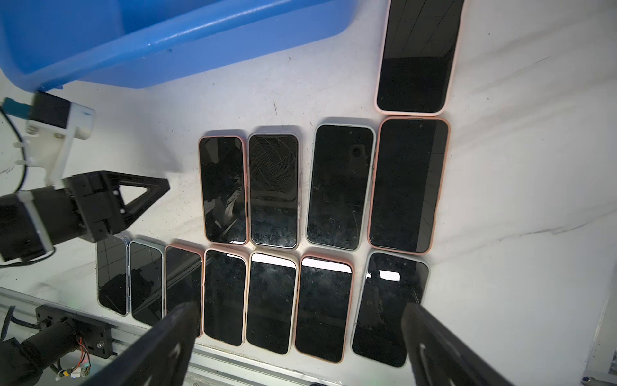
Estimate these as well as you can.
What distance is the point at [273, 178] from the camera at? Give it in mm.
It's about 292 mm away.
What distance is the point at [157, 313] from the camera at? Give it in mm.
It's about 381 mm away.
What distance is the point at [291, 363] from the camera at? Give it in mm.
It's about 334 mm away.
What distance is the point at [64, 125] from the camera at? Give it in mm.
It's about 211 mm away.
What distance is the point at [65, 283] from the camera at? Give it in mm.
It's about 437 mm away.
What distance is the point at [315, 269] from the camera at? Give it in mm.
It's about 296 mm away.
